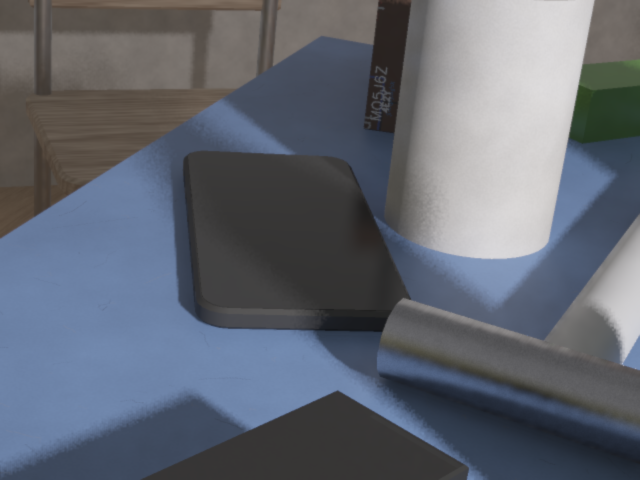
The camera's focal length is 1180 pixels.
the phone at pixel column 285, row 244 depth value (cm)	45.3
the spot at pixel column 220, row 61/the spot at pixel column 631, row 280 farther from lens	spot at pixel column 220, row 61
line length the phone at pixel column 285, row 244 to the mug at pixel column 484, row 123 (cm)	9.0
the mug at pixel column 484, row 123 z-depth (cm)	45.7
